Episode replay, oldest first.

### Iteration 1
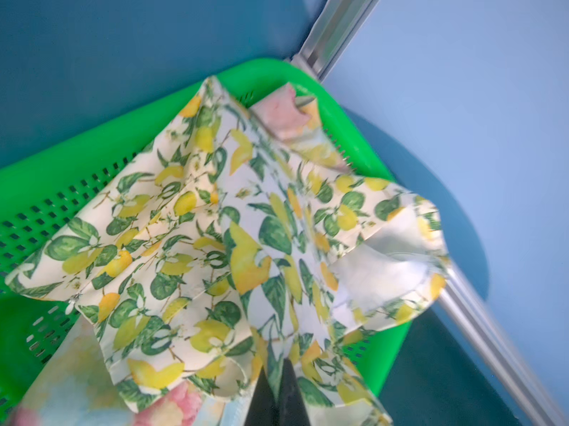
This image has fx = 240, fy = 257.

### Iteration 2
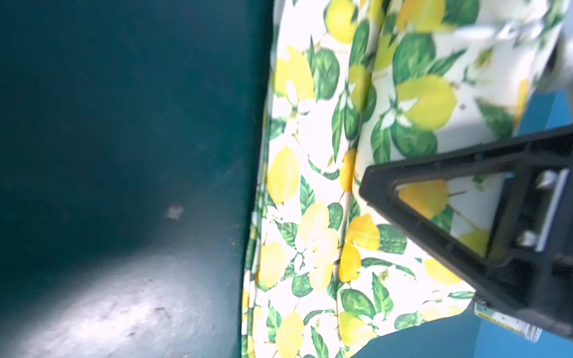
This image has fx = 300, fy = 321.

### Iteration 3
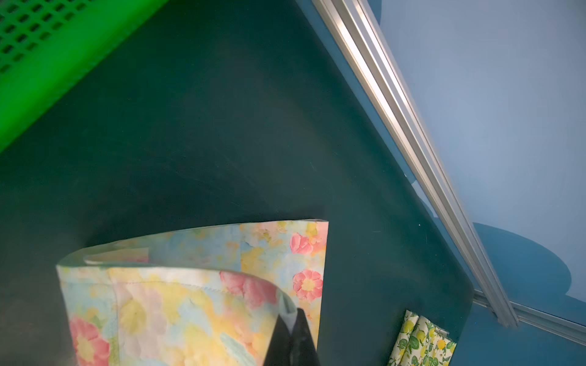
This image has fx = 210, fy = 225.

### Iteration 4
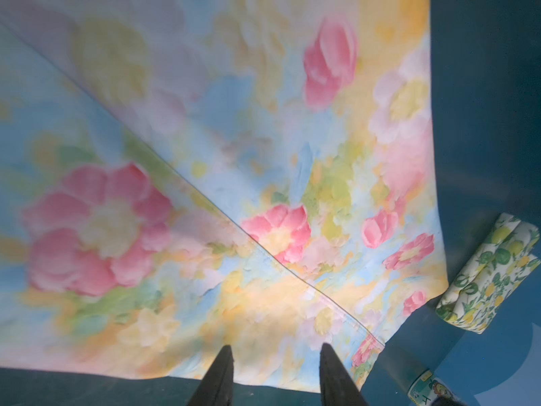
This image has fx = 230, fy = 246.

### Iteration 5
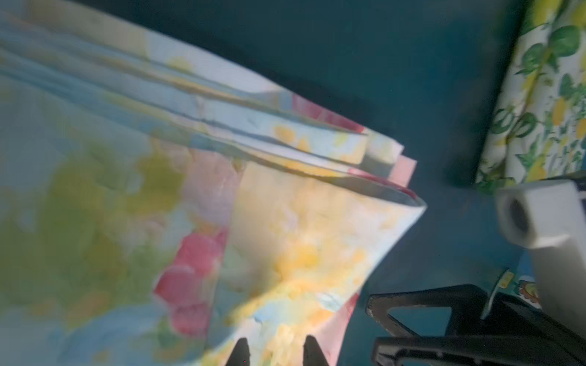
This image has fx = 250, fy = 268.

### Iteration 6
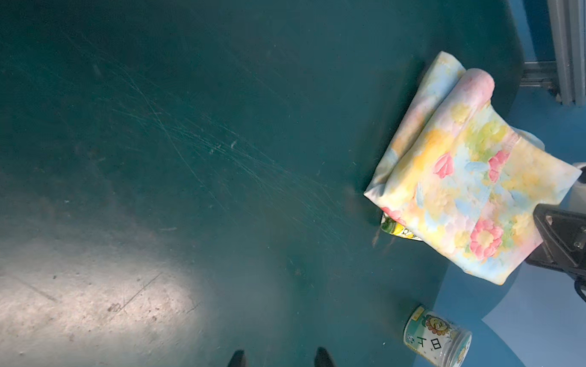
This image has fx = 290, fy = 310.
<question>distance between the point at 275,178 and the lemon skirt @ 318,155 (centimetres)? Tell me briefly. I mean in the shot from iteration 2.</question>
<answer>Looks like 2.6 cm.</answer>
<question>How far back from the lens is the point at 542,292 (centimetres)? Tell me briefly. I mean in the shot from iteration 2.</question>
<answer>About 8.6 cm.</answer>
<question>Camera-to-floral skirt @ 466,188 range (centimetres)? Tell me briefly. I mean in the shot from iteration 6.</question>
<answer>Approximately 35.7 cm.</answer>
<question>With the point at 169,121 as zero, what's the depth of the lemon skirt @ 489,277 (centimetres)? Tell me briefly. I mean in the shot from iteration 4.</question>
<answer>Roughly 22.0 cm farther from the camera.</answer>
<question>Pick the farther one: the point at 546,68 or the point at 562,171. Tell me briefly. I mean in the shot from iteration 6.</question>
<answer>My answer is the point at 546,68.</answer>
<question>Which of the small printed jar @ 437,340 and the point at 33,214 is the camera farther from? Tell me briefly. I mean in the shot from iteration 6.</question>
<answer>The small printed jar @ 437,340 is further.</answer>
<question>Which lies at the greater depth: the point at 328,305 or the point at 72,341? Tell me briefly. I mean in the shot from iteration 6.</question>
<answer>I think the point at 328,305.</answer>
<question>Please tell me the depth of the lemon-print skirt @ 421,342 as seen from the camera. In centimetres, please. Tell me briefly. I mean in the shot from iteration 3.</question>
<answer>The lemon-print skirt @ 421,342 sits about 43.1 cm away.</answer>
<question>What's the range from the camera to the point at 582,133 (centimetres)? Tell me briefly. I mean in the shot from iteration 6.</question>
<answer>Its depth is about 55.2 cm.</answer>
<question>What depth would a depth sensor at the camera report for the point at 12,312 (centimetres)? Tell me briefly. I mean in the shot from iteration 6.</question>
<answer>It's 14.8 cm away.</answer>
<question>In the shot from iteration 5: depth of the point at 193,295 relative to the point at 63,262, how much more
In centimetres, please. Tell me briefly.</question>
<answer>It's 2.2 cm deeper.</answer>
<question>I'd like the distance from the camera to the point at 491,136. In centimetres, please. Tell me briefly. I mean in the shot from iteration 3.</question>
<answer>The depth is 26.9 cm.</answer>
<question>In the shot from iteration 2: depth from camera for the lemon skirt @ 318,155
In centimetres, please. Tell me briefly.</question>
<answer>I'd estimate 14.7 cm.</answer>
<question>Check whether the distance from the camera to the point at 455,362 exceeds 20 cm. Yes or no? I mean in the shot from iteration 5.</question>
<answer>no</answer>
